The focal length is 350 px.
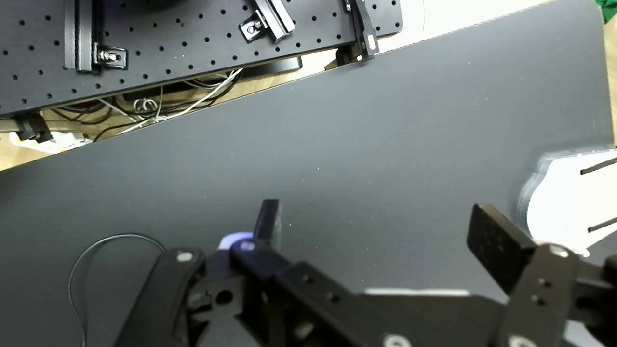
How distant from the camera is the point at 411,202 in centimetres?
59.6

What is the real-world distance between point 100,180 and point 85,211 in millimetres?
51

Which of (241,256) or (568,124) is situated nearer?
(241,256)

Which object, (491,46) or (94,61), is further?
(491,46)

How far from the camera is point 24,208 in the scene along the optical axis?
0.49 m

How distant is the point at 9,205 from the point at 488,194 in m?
0.74

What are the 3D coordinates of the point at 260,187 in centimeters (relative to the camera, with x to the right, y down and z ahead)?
(-7.7, 1.9, 54.4)

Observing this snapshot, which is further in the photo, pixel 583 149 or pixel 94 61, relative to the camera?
pixel 583 149

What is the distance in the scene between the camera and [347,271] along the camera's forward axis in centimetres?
59.7

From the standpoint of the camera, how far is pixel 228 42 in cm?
48.6

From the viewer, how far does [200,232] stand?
0.54 metres

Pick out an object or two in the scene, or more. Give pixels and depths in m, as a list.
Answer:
- white rounded plate (564, 197): 0.614 m
- perforated black board (168, 44): 0.473 m

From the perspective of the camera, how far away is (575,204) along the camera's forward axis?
0.62 m

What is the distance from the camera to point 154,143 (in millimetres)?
505

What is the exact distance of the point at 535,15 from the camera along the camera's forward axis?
57.7 cm

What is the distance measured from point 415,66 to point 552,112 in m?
0.27

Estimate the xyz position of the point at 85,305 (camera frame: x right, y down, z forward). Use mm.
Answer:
(-336, 196, 530)

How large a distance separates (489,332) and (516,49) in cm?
63.0
